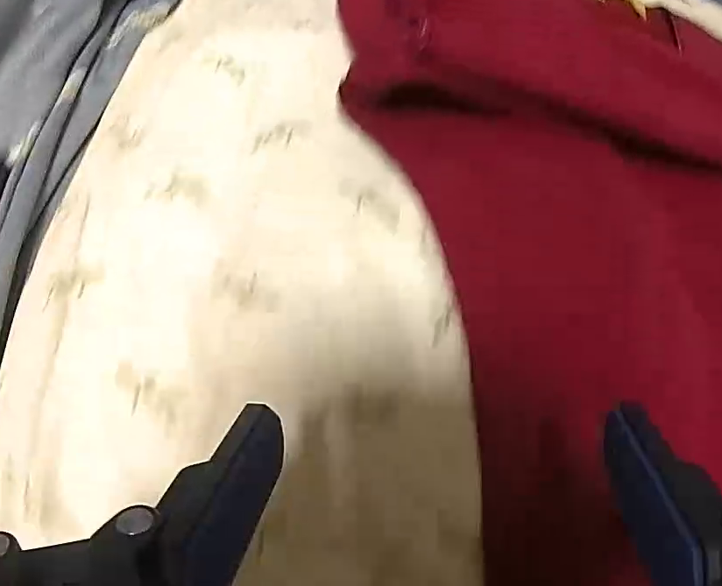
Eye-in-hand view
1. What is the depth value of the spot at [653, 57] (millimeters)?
about 245 mm
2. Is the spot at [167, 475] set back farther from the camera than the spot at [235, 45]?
no
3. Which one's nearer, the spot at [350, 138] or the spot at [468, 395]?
the spot at [468, 395]
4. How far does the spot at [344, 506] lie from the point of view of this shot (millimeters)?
about 143 mm
